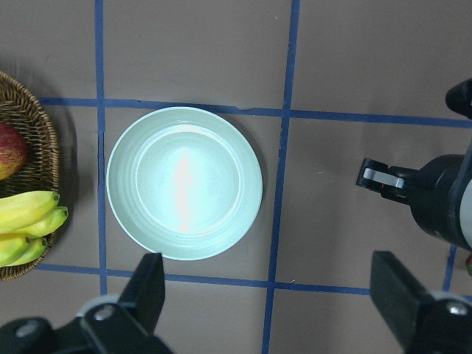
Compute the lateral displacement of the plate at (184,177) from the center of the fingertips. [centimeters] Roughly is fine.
9cm to the left
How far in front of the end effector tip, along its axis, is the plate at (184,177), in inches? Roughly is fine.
12in
